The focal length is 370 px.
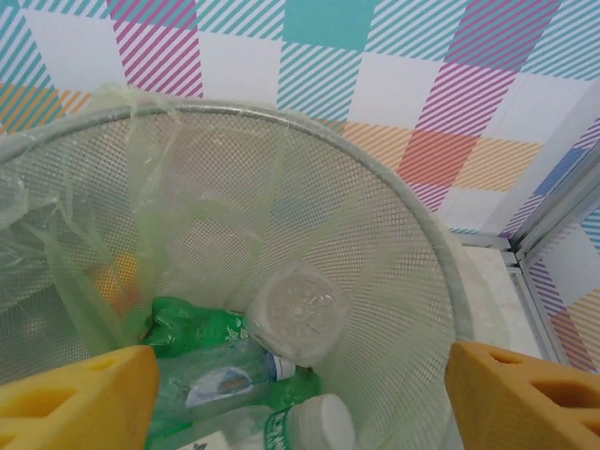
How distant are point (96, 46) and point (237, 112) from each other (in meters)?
0.256

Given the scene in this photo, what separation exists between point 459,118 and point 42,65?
49.0 centimetres

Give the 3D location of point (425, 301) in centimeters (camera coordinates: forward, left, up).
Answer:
(19.4, -6.9, -4.0)

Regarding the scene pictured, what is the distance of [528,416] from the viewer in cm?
6.3

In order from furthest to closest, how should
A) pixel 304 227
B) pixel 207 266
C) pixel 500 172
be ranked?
pixel 500 172 → pixel 207 266 → pixel 304 227

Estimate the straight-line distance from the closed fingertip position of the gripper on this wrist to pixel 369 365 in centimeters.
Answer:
15.7

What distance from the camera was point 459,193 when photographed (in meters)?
0.549

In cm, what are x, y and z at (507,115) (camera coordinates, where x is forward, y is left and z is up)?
(44.7, -26.0, 13.5)

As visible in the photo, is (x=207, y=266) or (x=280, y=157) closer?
(x=280, y=157)

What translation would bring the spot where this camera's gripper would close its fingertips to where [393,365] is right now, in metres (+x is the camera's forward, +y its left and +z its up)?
(0.115, -0.054, -0.043)

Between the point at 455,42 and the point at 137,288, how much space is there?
15.80 inches

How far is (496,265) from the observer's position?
55.6 centimetres

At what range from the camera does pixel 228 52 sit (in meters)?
0.394

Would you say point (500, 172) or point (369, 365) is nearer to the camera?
point (369, 365)

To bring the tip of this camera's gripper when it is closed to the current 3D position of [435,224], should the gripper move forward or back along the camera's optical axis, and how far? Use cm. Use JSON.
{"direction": "forward", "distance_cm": 10.5}

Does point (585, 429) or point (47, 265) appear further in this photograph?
point (47, 265)

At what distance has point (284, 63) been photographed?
402 millimetres

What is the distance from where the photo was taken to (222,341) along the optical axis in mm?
355

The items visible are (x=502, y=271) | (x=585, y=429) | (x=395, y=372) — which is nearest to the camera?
(x=585, y=429)

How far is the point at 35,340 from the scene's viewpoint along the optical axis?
0.249 meters

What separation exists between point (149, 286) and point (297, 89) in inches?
10.57

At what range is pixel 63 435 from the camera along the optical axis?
5.8 centimetres

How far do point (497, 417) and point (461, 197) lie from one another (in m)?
0.533

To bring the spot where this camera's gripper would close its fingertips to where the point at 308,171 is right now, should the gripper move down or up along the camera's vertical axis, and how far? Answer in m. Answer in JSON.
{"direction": "up", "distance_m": 0.074}

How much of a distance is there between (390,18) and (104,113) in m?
0.289

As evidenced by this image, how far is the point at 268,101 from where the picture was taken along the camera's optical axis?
17.28 inches

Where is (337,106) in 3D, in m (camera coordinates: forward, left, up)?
(0.442, -0.050, 0.144)
